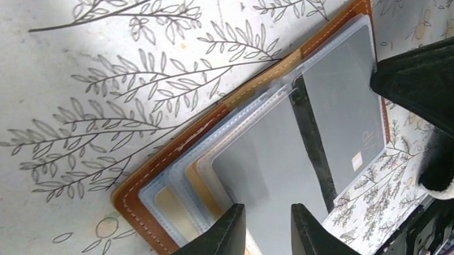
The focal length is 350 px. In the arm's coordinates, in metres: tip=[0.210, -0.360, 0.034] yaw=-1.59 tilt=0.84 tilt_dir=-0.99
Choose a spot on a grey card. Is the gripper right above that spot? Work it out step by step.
Grey card: at (263, 169)
Where the gripper would land: (244, 192)
Offset right in the picture ≈ 0.011 m
Offset up in the picture ≈ 0.008 m
Picture right, in the arm's axes = (cos(yaw), sin(yaw)) = (cos(-1.59), sin(-1.59)) = (-0.019, -1.000)
Picture up, in the arm's axes = (-sin(yaw), cos(yaw)) = (1.000, -0.019)
Move = offset right × picture right + offset up × picture up = 0.011 × (-0.019, -1.000) + 0.008 × (1.000, -0.019) = (0.008, -0.011) m
New position = tip + move = (0.210, -0.360) + (0.008, -0.011) = (0.218, -0.371) m
Length of the move = √(0.008² + (-0.011)²) = 0.014 m
Lined up (within 0.02 m)? 0.014 < 0.02, so yes
